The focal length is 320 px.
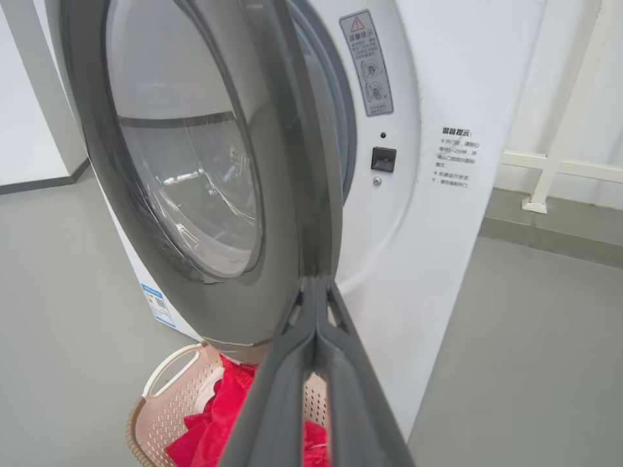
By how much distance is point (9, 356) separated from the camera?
26.48 inches

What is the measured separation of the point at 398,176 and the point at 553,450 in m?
0.556

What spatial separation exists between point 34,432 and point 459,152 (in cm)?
80.8

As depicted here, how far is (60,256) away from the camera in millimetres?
1041

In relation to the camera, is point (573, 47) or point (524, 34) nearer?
point (524, 34)

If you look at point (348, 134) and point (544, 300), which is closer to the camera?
point (348, 134)

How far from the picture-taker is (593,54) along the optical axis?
85.6 cm

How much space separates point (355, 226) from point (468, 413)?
0.455 metres

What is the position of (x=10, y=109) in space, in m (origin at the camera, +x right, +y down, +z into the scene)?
(-1.371, -0.568, 1.409)

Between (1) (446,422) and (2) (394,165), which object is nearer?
(2) (394,165)

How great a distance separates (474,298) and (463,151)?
2.220 feet

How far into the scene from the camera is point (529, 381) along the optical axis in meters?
0.609

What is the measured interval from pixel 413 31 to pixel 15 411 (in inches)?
34.59

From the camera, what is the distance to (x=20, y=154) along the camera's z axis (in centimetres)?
148.1

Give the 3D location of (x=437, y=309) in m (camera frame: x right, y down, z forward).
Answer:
(0.135, 0.082, 0.338)

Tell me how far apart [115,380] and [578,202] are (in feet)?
4.981

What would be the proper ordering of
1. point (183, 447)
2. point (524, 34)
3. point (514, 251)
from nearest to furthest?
point (524, 34), point (183, 447), point (514, 251)

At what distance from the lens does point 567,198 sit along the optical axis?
115.4cm

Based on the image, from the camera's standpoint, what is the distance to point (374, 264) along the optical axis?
1.156 ft

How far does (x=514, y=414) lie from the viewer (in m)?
0.551

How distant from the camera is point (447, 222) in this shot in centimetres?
29.1

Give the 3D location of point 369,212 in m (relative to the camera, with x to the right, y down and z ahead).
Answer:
(0.061, -0.022, 0.345)

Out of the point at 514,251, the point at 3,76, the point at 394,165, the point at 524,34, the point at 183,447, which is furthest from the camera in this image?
the point at 3,76
